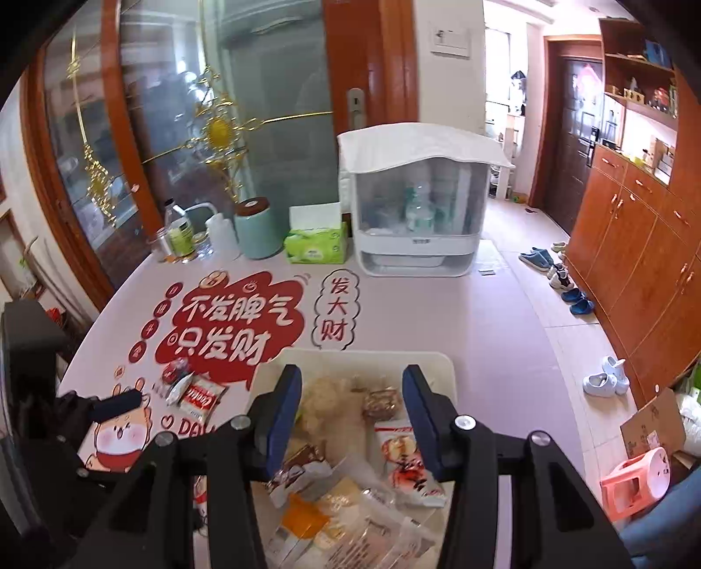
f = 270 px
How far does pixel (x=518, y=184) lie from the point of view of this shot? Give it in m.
2.456 meters.

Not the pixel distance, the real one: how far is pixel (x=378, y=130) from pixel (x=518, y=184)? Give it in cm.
300.6 centimeters.

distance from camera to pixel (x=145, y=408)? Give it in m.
0.353 meters.

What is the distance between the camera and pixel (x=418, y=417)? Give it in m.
0.094 meters.

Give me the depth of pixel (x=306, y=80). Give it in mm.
440 millimeters.

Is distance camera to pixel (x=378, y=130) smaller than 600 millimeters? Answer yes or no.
Yes.

